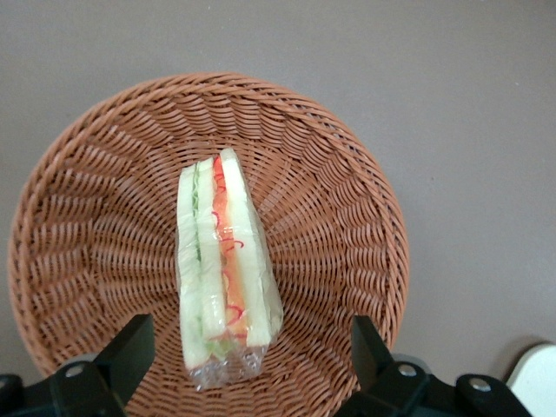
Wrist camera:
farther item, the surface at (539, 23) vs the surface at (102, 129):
the surface at (539, 23)
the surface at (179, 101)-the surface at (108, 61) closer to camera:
the surface at (179, 101)
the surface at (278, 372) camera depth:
0.30 m
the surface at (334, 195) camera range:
0.28 m
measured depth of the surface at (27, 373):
0.30 m
